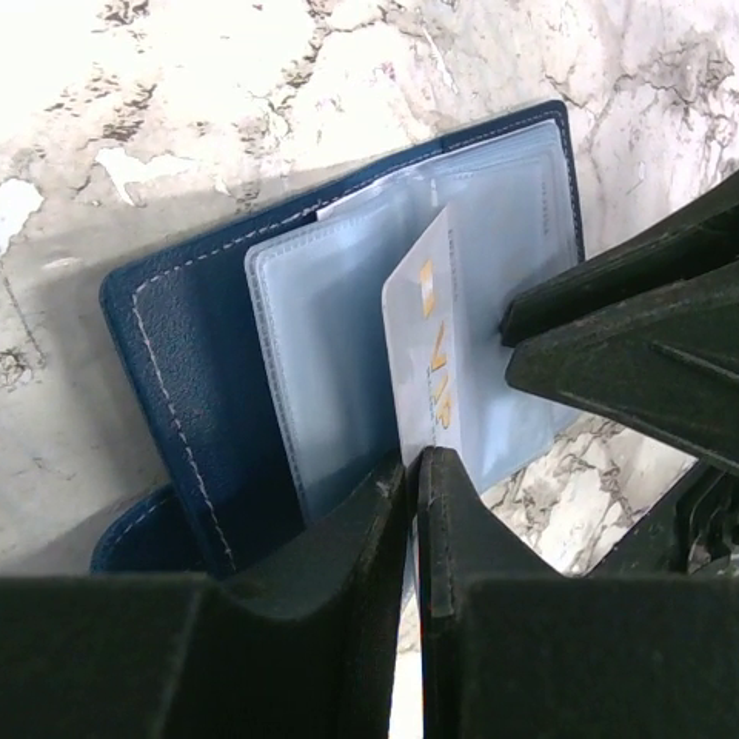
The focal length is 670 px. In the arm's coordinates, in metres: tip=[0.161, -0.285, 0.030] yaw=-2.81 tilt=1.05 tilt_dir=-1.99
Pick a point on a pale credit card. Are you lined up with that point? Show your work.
Pale credit card: at (421, 307)
Where the gripper would land if it went straight down: (341, 441)
Error right in the image ≈ 0.004 m
Error up in the image ≈ 0.034 m
Image right, in the arm's axes = (cos(yaw), sin(yaw)) = (cos(-2.81), sin(-2.81)) = (-0.946, -0.326)
Image up, in the arm's axes = (-sin(yaw), cos(yaw)) = (0.326, -0.946)
Move = error right × image right + error up × image up = 0.004 × (-0.946, -0.326) + 0.034 × (0.326, -0.946) = (0.007, -0.033) m
Target = tip + move = (0.161, -0.285) + (0.007, -0.033) = (0.168, -0.318) m
Distance to move = √(0.007² + (-0.033)²) = 0.034 m
Lined up (within 0.02 m)? 0.034 ≥ 0.02, so no
